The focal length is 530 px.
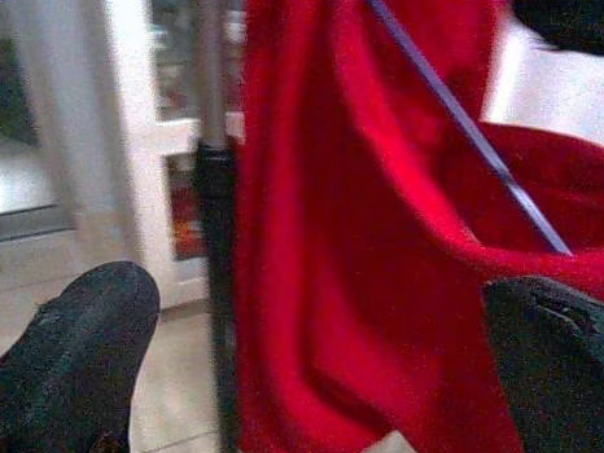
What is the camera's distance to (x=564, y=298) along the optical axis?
82 mm

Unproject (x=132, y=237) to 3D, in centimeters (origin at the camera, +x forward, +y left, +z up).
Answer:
(99.9, 32.4, -2.1)

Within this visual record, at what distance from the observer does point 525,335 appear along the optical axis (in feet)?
0.29

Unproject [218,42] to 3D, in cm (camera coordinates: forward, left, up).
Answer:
(26.6, 4.2, 9.2)

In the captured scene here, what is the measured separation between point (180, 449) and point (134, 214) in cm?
41.8

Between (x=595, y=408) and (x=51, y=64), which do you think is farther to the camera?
(x=51, y=64)

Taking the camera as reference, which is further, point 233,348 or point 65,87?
point 65,87

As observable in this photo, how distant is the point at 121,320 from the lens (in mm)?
81

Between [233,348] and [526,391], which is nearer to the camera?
[526,391]

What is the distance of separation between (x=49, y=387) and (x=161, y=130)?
0.85 metres

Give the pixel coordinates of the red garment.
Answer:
(373, 198)

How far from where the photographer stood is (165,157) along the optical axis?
902 millimetres

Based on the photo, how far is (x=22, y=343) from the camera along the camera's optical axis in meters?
0.07

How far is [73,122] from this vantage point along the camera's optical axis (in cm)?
99.9

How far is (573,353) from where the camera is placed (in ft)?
0.25

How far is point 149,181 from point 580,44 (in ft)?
2.55

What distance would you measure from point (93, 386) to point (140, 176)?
86.7 centimetres

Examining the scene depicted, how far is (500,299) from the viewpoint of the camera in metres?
0.10
